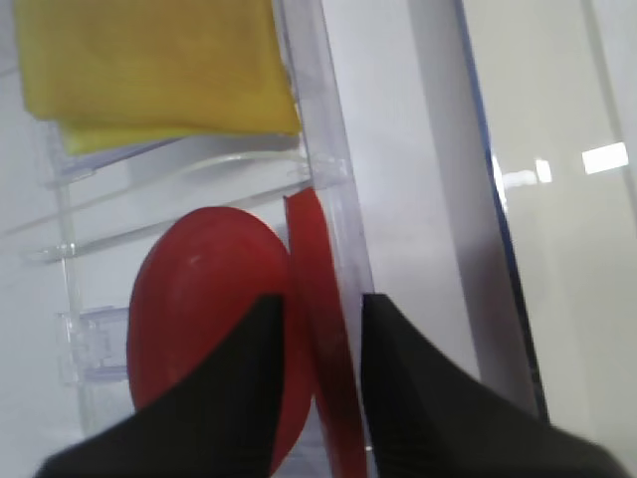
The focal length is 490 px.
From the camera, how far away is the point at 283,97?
18.6 cm

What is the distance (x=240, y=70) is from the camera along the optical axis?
6.82 inches

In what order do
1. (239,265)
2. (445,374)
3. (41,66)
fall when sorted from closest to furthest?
(445,374)
(41,66)
(239,265)

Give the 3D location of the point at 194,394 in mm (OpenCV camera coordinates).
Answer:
(-19, 27, 74)

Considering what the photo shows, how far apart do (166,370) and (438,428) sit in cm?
8.5

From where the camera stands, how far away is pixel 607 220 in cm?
14.2

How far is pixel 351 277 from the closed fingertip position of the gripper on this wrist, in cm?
6.5

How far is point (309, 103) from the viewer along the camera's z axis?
19.5cm

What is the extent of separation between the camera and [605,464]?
0.171 feet

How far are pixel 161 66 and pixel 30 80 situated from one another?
0.123ft

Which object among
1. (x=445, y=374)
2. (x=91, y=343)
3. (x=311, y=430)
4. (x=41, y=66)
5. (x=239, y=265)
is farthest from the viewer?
(x=91, y=343)

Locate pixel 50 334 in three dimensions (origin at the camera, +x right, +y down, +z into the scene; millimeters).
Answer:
(-153, 67, 280)

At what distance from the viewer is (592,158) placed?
5.68 inches

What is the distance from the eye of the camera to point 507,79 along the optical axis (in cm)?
15.6

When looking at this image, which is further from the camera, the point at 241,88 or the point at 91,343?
the point at 91,343

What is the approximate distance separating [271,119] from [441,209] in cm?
6.9

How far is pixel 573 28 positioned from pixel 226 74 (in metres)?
0.110

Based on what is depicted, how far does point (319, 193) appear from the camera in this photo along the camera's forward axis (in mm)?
193

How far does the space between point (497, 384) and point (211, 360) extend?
0.112 metres

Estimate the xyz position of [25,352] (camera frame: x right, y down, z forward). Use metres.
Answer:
(-0.175, 0.080, 0.292)

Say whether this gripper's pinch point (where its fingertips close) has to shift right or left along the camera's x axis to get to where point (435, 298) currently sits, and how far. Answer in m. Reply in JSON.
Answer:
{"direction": "right", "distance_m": 0.039}

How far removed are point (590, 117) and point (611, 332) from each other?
6.3 cm

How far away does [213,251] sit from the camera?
0.148 metres

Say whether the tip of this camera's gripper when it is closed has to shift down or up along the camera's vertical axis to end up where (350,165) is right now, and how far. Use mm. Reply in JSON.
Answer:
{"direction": "up", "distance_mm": 47}

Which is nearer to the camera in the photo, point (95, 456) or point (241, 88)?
point (95, 456)

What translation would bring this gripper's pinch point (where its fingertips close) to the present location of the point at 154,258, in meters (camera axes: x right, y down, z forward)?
(-0.046, -0.017, 0.013)
